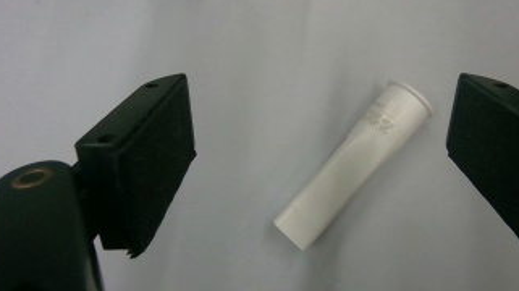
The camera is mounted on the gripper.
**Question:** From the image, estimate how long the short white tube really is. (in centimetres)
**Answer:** 8.9 centimeters

